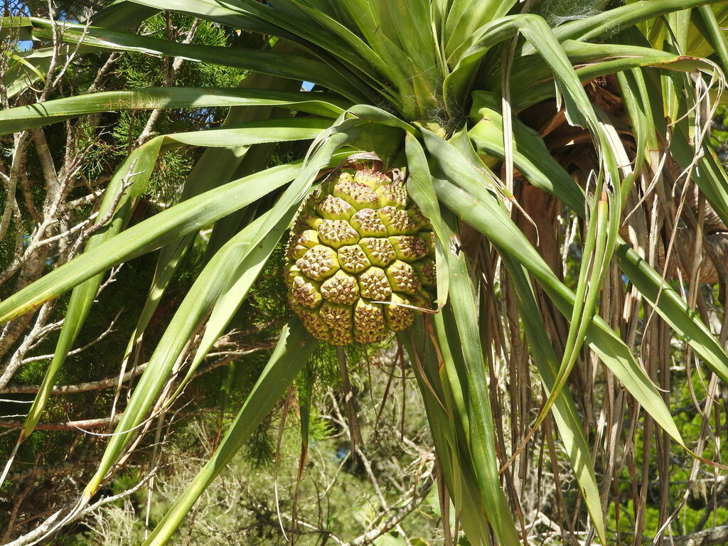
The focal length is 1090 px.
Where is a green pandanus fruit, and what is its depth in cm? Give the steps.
Location: (360, 259)
Opposite edges: (346, 343), (371, 170)
Size in the image = √((371 − 346)² + (343 − 170)²) = 175 px
Actual size ≈ 19.1 cm
Depth = focal length × actual size ÷ size in the image = 1090 × 19.1 ÷ 175 = 119.0 cm
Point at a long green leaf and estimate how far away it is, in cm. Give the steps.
Location: (198, 52)
Opposite edges: (8, 20), (364, 96)
Size in the image = √((364 − 8)² + (96 − 20)²) = 364 px
Actual size ≈ 45.8 cm
Depth = focal length × actual size ÷ size in the image = 1090 × 45.8 ÷ 364 = 137.1 cm
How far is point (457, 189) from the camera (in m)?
1.191
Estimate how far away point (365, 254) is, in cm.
118.6
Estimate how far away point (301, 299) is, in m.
1.189
